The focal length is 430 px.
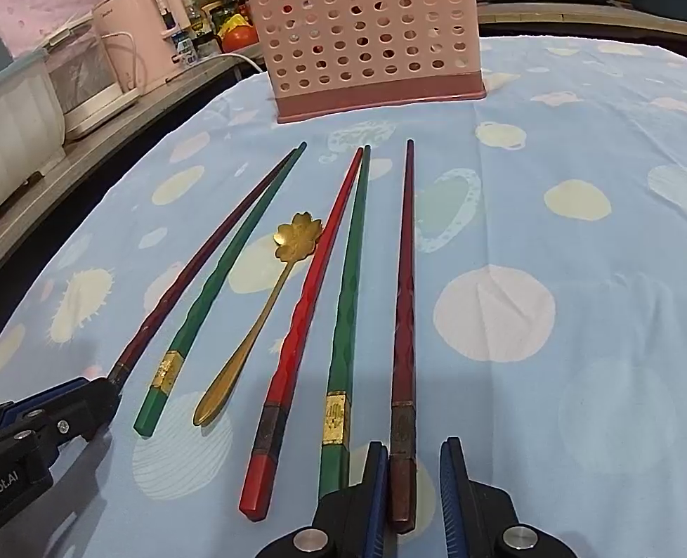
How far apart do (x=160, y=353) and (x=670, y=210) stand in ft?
0.841

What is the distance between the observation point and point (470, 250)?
0.600 ft

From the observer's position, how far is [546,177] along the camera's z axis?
0.212 metres

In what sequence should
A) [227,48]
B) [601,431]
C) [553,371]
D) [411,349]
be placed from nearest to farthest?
[601,431] → [553,371] → [411,349] → [227,48]

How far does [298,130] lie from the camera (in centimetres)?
35.0

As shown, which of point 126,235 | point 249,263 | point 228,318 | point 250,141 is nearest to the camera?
point 228,318

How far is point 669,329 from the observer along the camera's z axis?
0.404 ft

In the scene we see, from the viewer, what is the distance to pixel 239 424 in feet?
0.484

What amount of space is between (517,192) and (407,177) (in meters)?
0.064

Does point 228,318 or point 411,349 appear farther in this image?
point 228,318

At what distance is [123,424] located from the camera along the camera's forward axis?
16.5 cm

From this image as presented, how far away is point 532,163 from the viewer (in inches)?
8.90

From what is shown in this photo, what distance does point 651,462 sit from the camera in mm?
93

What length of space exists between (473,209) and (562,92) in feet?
0.646

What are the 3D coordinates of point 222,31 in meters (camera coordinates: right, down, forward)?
(-0.363, -0.701, 1.055)

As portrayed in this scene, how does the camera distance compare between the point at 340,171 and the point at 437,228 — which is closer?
the point at 437,228

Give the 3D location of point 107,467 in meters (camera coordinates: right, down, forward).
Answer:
(-0.101, 0.072, 0.149)

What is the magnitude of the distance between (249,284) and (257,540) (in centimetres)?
12.4

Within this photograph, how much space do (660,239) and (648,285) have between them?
1.37 inches

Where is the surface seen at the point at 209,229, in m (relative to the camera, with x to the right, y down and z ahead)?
(-0.085, -0.033, 0.267)

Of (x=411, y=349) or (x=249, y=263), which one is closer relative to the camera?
(x=411, y=349)

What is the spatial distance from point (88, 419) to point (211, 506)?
6.8cm

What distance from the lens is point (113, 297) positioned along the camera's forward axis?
0.806 feet
